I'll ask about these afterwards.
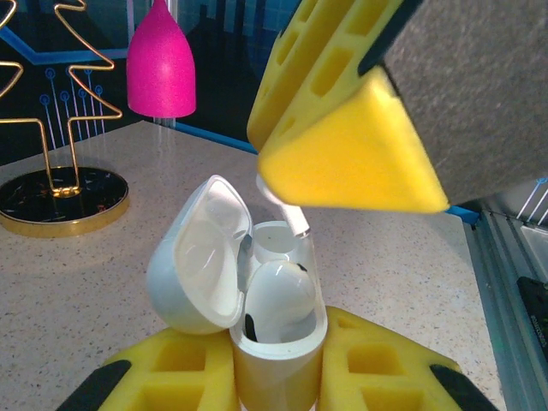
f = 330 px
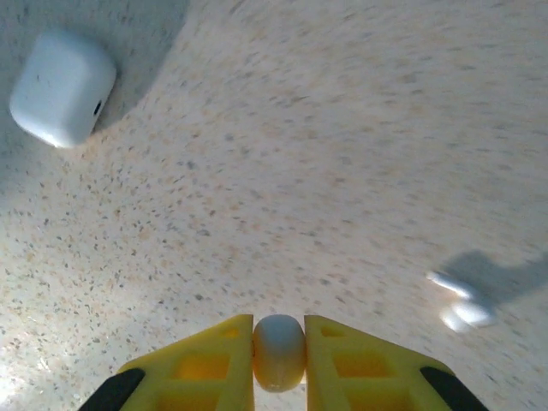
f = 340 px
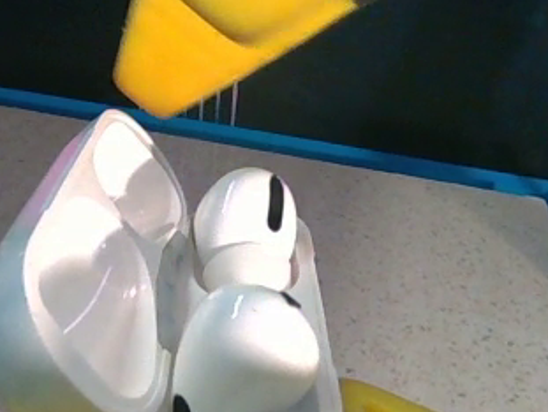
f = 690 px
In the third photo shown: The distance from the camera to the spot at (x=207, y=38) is 15.6 centimeters.
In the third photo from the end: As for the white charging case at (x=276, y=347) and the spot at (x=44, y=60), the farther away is the spot at (x=44, y=60).
